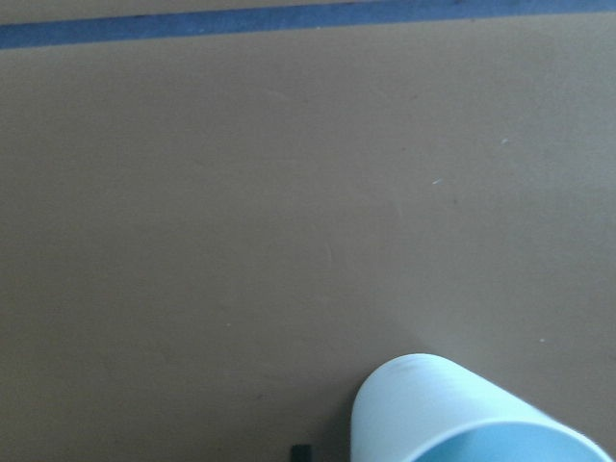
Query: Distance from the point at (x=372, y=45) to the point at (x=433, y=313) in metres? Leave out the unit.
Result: 0.118
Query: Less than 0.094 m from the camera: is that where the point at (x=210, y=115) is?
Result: no
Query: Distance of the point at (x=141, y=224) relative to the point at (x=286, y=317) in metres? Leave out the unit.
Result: 0.073
